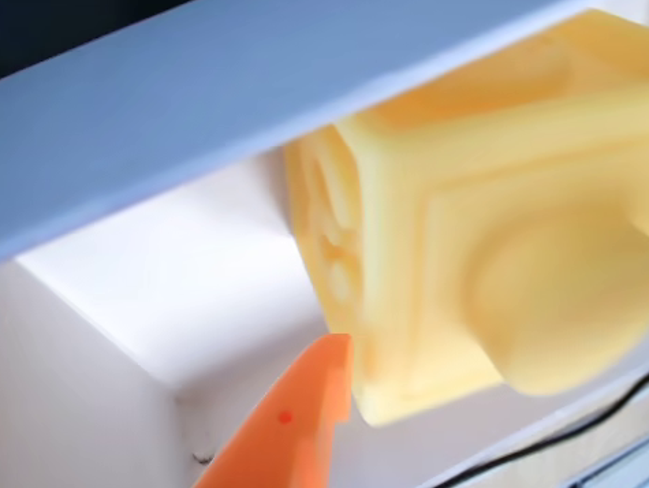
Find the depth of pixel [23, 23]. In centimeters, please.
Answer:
That's 13.9 cm.
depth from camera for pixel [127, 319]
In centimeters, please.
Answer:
20.3 cm from the camera.
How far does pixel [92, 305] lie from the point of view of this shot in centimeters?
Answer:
Around 19.3 cm.
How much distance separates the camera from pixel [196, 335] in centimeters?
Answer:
Looks like 21.8 cm.
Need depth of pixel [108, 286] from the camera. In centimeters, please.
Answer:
Close to 19.1 cm.
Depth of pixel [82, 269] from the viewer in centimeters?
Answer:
Roughly 18.4 cm.
